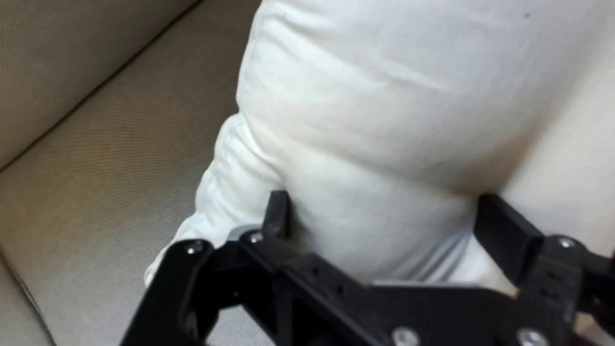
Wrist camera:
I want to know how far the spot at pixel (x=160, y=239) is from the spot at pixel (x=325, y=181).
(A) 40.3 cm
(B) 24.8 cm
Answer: (B) 24.8 cm
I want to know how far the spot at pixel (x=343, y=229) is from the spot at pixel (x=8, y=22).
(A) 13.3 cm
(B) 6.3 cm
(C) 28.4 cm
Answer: (C) 28.4 cm
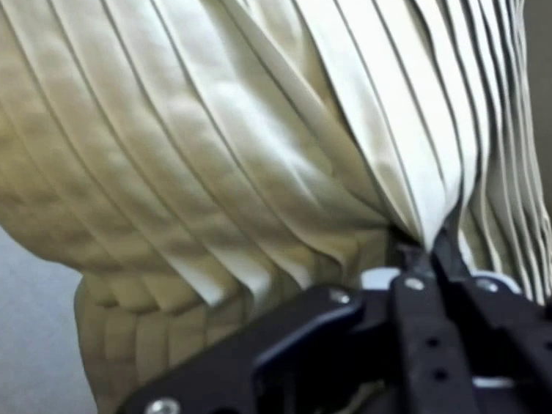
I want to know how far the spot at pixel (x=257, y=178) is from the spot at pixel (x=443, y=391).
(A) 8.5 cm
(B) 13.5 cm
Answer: (A) 8.5 cm
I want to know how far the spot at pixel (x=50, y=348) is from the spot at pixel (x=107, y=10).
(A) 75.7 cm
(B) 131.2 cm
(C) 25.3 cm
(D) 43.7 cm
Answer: (D) 43.7 cm
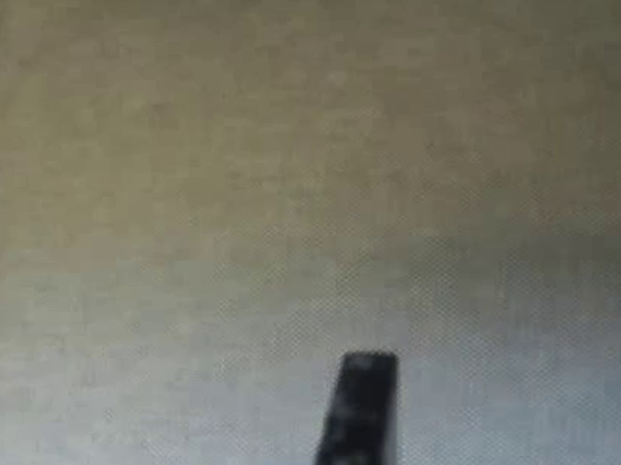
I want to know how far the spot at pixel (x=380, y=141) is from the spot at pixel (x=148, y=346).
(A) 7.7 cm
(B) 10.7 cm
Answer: (B) 10.7 cm
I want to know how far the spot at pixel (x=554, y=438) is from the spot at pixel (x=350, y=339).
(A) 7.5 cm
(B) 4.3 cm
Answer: (A) 7.5 cm
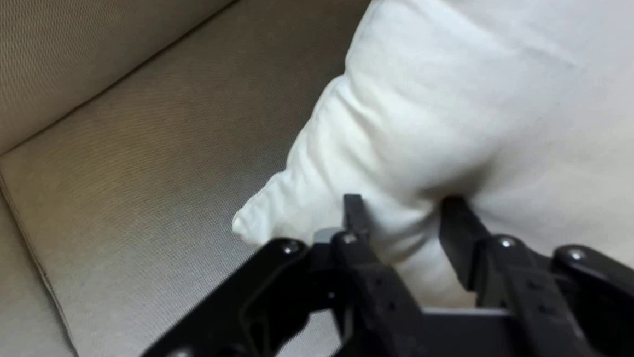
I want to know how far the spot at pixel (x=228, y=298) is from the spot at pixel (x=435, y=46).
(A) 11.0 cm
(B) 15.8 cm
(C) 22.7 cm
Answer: (A) 11.0 cm
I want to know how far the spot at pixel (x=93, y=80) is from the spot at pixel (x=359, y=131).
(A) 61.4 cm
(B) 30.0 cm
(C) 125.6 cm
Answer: (B) 30.0 cm
